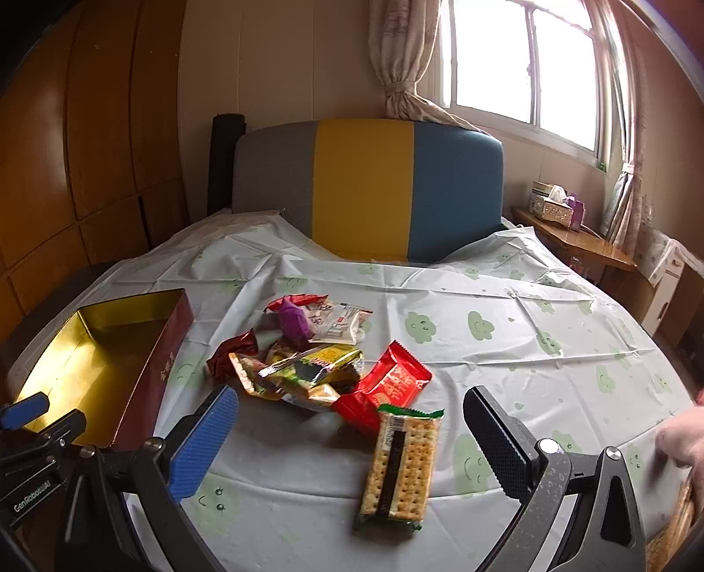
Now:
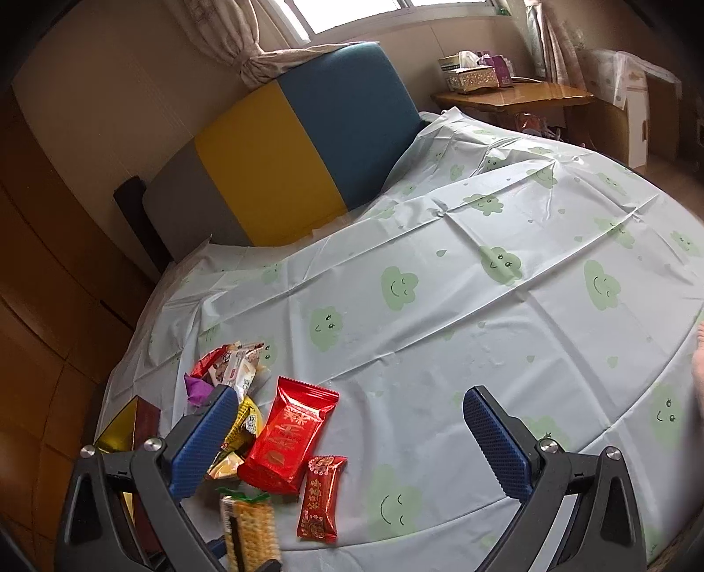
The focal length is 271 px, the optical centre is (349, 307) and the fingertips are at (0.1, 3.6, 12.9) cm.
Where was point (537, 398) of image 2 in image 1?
[563, 422]
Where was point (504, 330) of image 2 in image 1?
[546, 379]
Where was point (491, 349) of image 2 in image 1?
[538, 386]
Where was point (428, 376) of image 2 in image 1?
[499, 387]
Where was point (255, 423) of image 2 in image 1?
[362, 367]
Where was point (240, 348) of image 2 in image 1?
[346, 305]
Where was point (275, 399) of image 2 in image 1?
[382, 356]
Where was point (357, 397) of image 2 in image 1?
[446, 383]
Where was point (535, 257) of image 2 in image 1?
[569, 348]
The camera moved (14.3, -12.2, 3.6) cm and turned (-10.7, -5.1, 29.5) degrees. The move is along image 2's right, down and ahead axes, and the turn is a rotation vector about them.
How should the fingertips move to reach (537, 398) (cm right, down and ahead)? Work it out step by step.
In image 1: (563, 422)
Lens distortion: too large to triangulate
Estimated depth ~ 16.9 cm
Right of the camera ~ 14.9 cm
Down from the camera ~ 7.2 cm
Offset = (right, down, depth) - fingertips = (14.9, 7.2, 16.9) - (0.1, 3.6, 12.9) = (14.8, 3.6, 4.0) cm
Between the fingers? no
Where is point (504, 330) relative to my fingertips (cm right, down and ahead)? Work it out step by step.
In image 1: (546, 379)
Lens distortion: too large to triangulate
Estimated depth ~ 21.9 cm
Right of the camera ~ 14.2 cm
Down from the camera ~ 2.1 cm
Offset = (right, down, depth) - fingertips = (14.2, 2.1, 21.9) - (0.1, 3.6, 12.9) = (14.1, -1.5, 9.0) cm
Between the fingers? no
